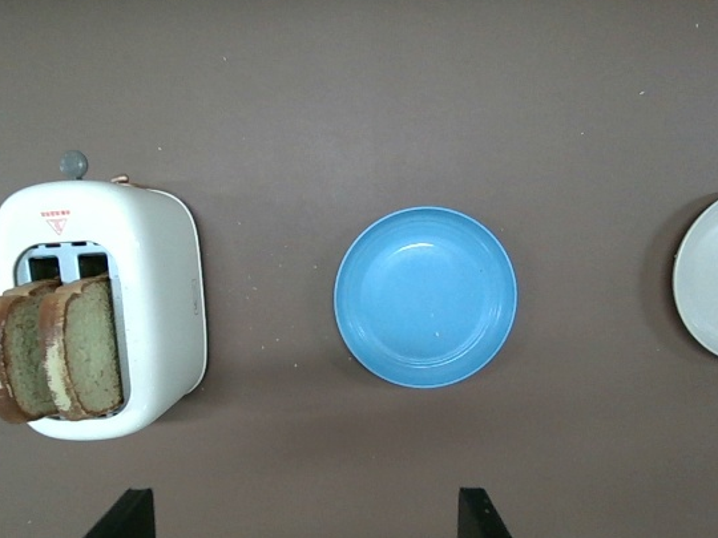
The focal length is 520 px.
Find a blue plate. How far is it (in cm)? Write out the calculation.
Location: (426, 282)
Edges: (334, 297), (516, 297)
Size in the image = 516 − 334 = 182 px
Real size ≈ 19.8 cm
Distance = focal length × real size / size in the image = 520 × 19.8 / 182 = 56.6 cm
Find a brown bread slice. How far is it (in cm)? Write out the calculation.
Location: (9, 351)
Edges: (16, 421), (18, 286)
Size in the image = √((18 − 16)² + (421 − 286)²) = 135 px
Real size ≈ 10.2 cm
Distance = focal length × real size / size in the image = 520 × 10.2 / 135 = 39.3 cm
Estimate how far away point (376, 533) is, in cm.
61.8
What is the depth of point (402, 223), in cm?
56.0
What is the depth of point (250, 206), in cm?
57.4
